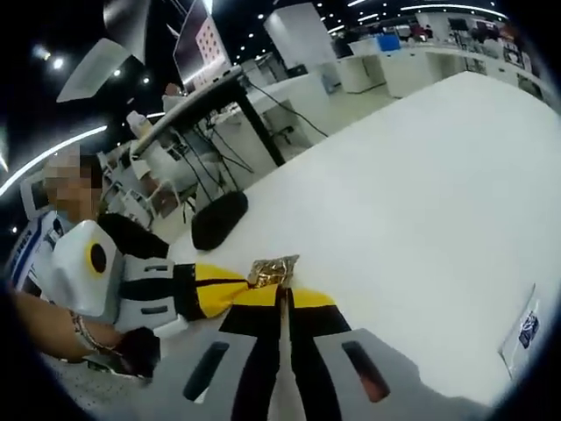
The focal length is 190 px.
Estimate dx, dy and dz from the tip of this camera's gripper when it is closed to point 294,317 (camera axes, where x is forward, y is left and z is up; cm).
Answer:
(-5.0, 0.6, 0.2)

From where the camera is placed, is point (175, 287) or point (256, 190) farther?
point (256, 190)

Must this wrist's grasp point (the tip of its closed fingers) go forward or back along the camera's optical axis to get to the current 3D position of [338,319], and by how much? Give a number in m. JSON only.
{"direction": "back", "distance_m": 0.055}

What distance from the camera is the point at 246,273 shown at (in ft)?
0.569

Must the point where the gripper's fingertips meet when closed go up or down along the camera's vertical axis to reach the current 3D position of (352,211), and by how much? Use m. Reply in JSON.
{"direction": "up", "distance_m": 0.051}

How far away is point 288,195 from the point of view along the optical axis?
23.1 centimetres

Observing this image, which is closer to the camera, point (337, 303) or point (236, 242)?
point (337, 303)

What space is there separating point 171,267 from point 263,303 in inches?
4.09

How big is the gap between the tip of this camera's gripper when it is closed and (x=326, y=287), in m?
0.023

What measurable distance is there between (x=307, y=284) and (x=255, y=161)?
5.331ft

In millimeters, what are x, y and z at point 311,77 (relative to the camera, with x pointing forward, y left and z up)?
(1441, -266, 1229)

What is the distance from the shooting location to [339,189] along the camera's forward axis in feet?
0.649

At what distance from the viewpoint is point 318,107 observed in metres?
1.624

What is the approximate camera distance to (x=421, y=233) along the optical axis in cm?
12.0

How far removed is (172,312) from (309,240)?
138mm

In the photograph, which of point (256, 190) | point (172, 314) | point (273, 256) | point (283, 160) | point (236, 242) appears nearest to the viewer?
point (172, 314)

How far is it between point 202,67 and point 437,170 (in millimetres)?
513

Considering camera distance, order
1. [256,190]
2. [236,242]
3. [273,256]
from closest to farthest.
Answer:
1. [273,256]
2. [236,242]
3. [256,190]

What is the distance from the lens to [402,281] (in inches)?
4.14

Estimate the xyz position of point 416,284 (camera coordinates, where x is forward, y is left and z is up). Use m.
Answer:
(0.098, -0.094, -0.055)

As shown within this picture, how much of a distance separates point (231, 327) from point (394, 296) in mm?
105

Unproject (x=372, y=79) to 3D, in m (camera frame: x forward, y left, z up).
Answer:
(2.349, -1.510, 2.178)

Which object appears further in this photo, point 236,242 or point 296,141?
point 296,141

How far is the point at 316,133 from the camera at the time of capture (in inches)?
69.22

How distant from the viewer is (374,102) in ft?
7.014

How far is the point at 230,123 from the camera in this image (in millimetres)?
1423

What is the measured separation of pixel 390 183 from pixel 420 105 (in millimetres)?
252
